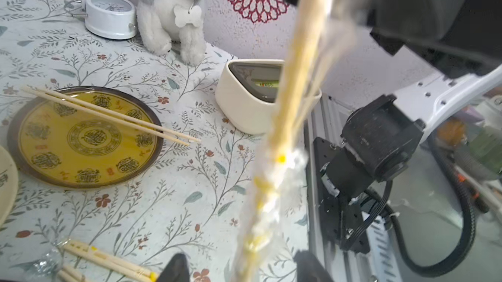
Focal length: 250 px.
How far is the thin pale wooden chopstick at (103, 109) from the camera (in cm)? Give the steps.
Real size ≈ 21.3 cm
Opposite edges: (36, 87), (200, 141)
Size in the image = √((200 - 36)² + (141 - 87)²) = 173 px
Depth = focal length · real size / size in the image = 250 · 21.3 / 173 = 30.8 cm
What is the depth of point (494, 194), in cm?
63.0
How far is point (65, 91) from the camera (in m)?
0.326
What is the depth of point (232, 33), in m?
0.629
